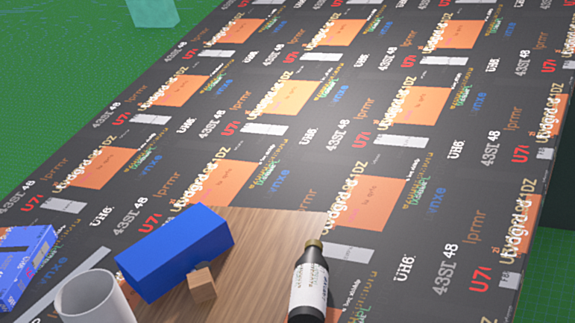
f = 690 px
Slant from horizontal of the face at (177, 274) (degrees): 90°
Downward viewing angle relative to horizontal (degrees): 35°
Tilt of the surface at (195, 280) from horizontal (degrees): 0°
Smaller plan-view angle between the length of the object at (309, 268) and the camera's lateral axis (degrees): 84°
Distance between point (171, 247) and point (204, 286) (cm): 10 centimetres
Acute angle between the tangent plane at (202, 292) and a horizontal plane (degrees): 90°
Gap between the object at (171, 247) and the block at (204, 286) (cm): 3 centimetres
